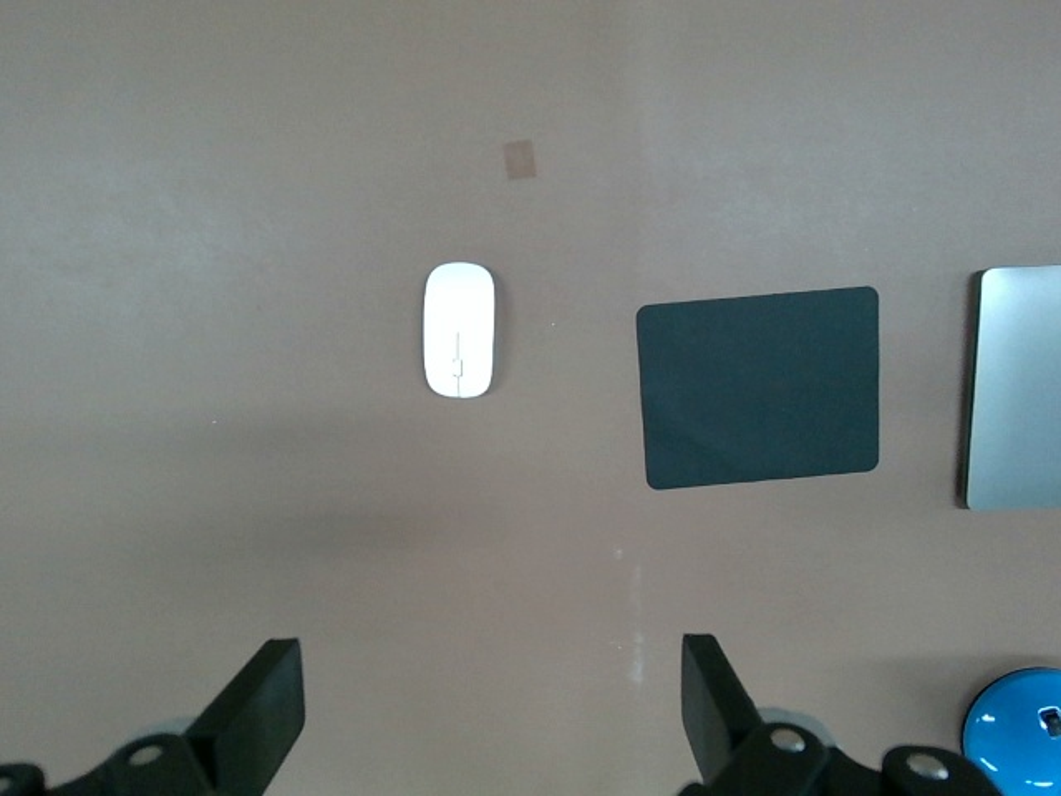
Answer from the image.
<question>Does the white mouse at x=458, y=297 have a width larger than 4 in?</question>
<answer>no</answer>
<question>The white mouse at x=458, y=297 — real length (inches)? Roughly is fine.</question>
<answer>4 in</answer>
